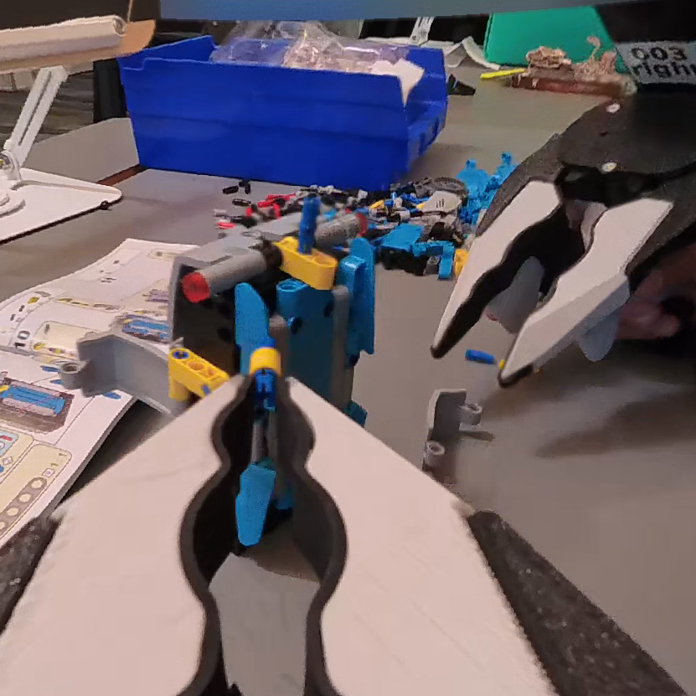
> The grey table @ (603, 514) — depth?
284 mm
> What distance separates the spot at pixel (225, 446) from the grey table @ (603, 514)?
219 mm
> So how far away from us is the blue bin @ (280, 114) in this picture?
655 mm
> Relative to the camera, is the spot at pixel (21, 266) farther off than the spot at pixel (225, 446)? (Y/N)
Y
> Looking at this photo, would you say the spot at pixel (255, 606) is nearer to the camera than the spot at pixel (551, 673)? (Y/N)
N
> Checking: how far is the spot at pixel (85, 191) from my camera right now?
628 mm
> The spot at pixel (557, 456) or the spot at pixel (685, 404), farther from camera?
The spot at pixel (685, 404)
> How far does the blue bin @ (280, 114) sit from the spot at pixel (85, 191)?
194 mm
